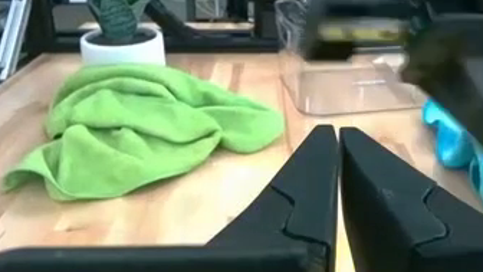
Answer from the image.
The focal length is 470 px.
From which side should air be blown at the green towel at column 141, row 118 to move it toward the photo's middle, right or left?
Left

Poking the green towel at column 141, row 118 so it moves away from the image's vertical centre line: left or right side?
Right

